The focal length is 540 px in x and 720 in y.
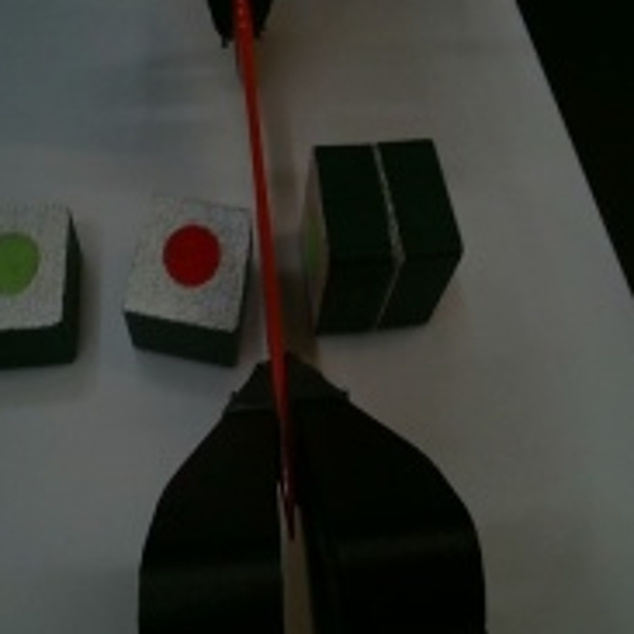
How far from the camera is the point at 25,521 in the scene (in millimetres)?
167

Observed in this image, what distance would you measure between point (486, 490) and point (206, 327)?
0.11 m

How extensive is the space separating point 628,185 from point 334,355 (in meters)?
0.16

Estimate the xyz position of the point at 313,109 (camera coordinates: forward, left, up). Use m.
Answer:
(0.249, 0.002, 0.072)

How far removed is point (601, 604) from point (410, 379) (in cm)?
8.3

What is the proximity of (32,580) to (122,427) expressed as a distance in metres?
0.05

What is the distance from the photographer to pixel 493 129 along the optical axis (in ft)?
0.86

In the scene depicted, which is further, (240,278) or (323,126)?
(323,126)

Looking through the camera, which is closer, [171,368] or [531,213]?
[171,368]

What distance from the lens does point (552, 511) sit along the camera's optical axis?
19.6 centimetres

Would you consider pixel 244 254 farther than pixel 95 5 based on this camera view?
No

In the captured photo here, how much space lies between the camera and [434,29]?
11.04 inches

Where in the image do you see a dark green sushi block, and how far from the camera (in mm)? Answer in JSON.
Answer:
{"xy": [389, 230], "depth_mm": 174}

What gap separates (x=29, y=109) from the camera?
22.6 cm

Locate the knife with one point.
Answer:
(258, 147)

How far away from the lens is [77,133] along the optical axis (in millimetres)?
226

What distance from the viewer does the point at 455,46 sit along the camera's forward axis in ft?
0.91

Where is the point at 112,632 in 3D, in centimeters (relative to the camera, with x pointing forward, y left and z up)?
(16.1, 6.4, -7.4)

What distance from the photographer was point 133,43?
24.9cm
